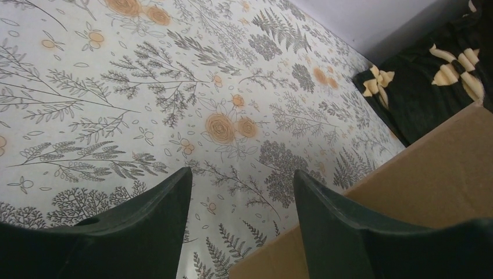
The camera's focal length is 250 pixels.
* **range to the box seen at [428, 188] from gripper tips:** 91 mm
